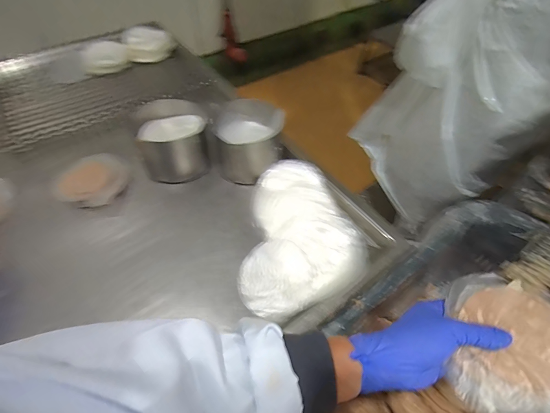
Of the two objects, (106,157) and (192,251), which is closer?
(192,251)

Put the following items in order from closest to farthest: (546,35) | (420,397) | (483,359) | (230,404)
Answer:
(230,404) → (483,359) → (420,397) → (546,35)

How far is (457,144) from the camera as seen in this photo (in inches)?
28.39

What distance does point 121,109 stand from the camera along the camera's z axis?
70.8 centimetres

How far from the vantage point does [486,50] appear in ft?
2.003

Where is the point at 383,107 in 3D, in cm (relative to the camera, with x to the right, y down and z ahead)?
(35.1, -31.8, 97.2)

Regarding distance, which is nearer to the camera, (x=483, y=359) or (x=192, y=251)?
(x=483, y=359)

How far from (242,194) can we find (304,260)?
0.625 ft

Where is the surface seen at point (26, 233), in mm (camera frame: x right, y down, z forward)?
(-446, 48, 538)

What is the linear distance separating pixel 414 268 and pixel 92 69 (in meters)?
0.944

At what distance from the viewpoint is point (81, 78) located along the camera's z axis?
2.825 feet

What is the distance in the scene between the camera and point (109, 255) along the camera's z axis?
0.526 metres

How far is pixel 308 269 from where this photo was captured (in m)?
0.486

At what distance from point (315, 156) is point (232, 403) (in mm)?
1850

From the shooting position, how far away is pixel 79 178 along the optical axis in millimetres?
572

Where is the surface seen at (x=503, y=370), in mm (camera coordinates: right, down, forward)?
(209, 150, 274)

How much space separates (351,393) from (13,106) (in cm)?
97.7

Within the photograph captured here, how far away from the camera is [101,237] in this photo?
0.542m

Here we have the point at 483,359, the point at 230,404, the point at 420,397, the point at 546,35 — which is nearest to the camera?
the point at 230,404

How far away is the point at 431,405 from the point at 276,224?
35.6cm

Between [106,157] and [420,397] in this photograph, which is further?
[106,157]

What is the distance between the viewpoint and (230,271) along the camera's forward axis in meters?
0.510

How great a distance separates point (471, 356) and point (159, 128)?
63.1 centimetres
